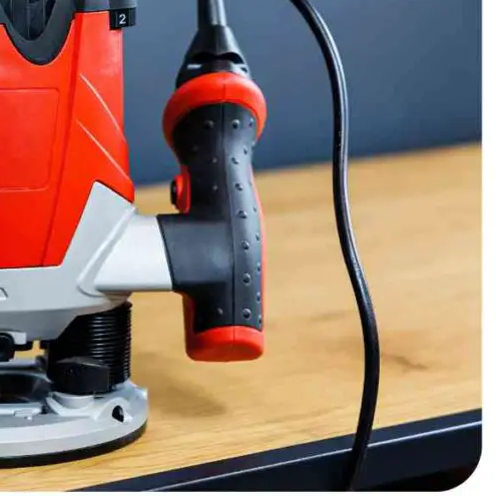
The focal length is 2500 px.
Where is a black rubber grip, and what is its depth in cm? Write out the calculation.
Position in the image: (218, 219)
Opposite edges: (213, 105), (220, 327)
Span in pixels = √((220 − 213)² + (327 − 105)²) = 222 px
Real span ≈ 10.7 cm
Distance = focal length × real span / span in pixels = 2500 × 10.7 / 222 = 120.5 cm
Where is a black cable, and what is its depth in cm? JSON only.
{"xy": [339, 196], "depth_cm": 120.7}
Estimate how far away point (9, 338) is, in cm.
118.2
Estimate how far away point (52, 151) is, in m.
1.174
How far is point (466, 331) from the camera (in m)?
1.444
